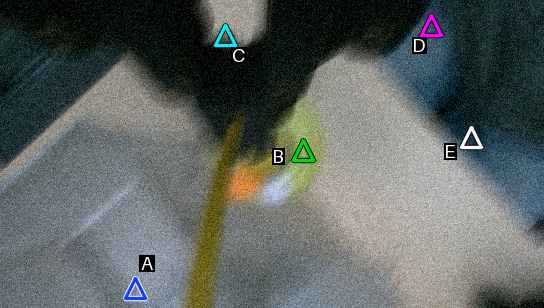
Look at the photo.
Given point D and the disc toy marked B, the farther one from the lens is point D.
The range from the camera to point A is 410 millimeters.
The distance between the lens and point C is 408 millimeters.
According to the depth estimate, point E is 441 millimeters from the camera.
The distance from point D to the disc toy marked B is 366 millimeters.
